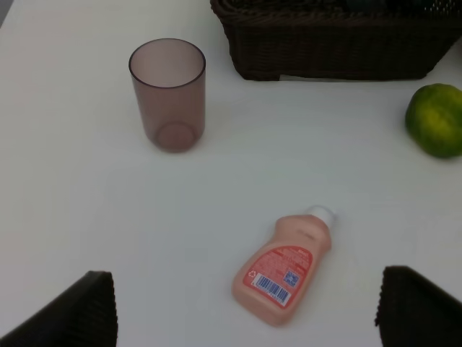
> In the end effector frame, what up/down move lines me up with the mauve cup @ 167,66 (cm)?
up 0.5
> Give the horizontal offset in the image from the fingertips to the green-yellow fruit @ 434,115. Measure in cm.
right 20.2
> How far do I need to slide sideways to line up with the dark brown basket @ 310,39 (cm)?
right 8.0
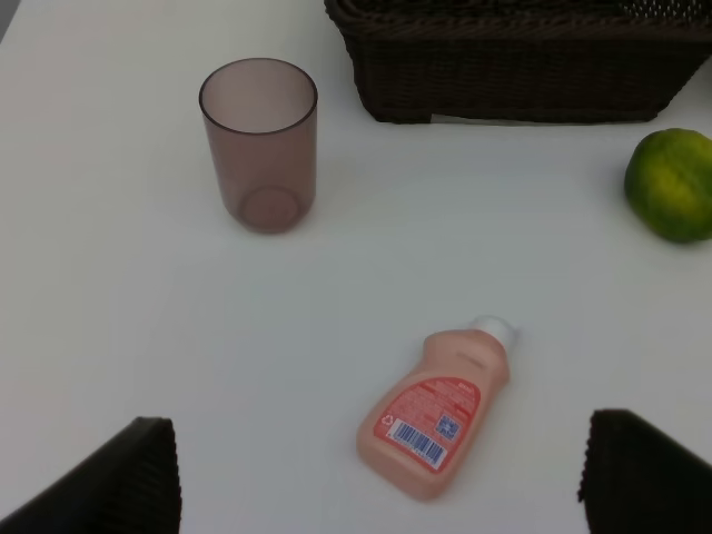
> In the end effector frame, what up/down move lines me up with the dark brown basket @ 501,60 (cm)?
up 2.6
> Give the horizontal offset in the image from the fingertips to the translucent mauve cup @ 258,102. Measure in cm.
left 6.8
> How far do I need to slide sideways to line up with the pink bottle @ 418,433 (cm)?
right 2.8
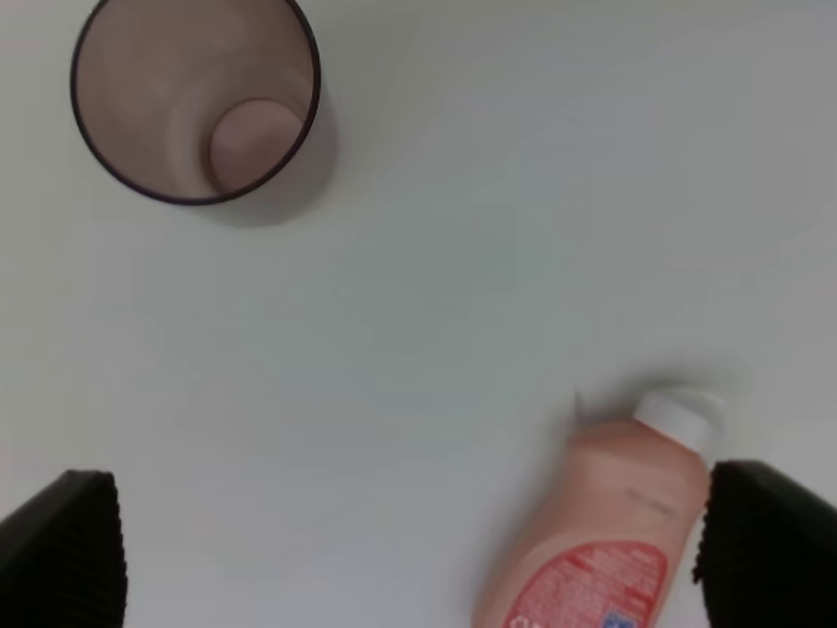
> In the end effector frame, what up/down move lines me up with the mauve cup @ 195,73 (cm)?
up 2.0
> Give the horizontal offset in the image from the fingertips to the pink bottle @ 593,565. Measure in cm.
right 6.8
> How far do I need to slide sideways to line up with the mauve cup @ 195,73 (cm)?
left 6.7
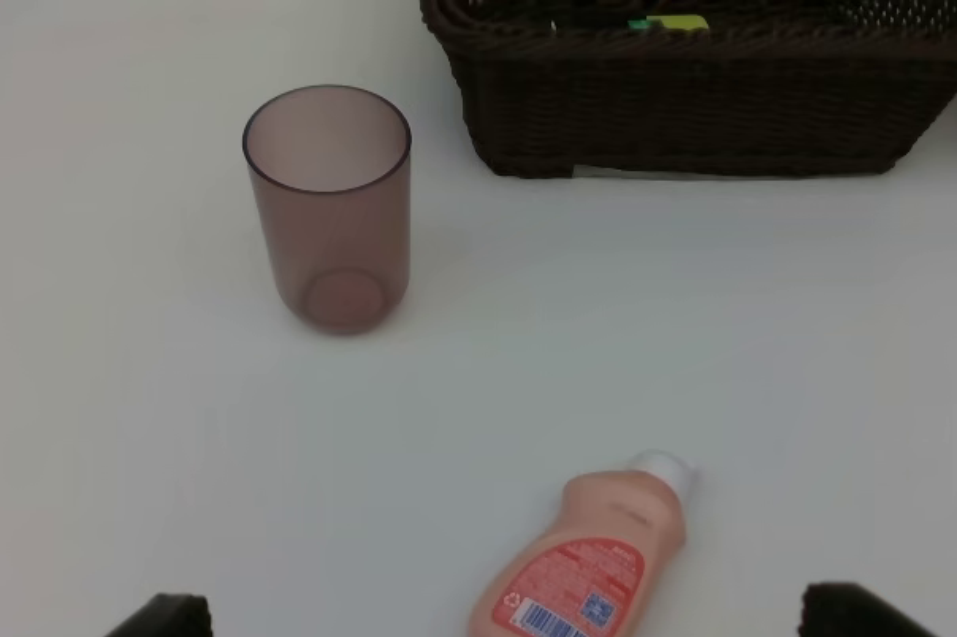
> In the end effector frame, what up/down move lines me up with the mauve cup @ 327,149 (cm)?
up 0.3
> Give the horizontal offset in the image from the fingertips to the pink bottle @ 555,621. Measure in cm.
right 2.7
> How far do I need to slide sideways to line up with the dark basket @ 797,87 (cm)?
right 15.6
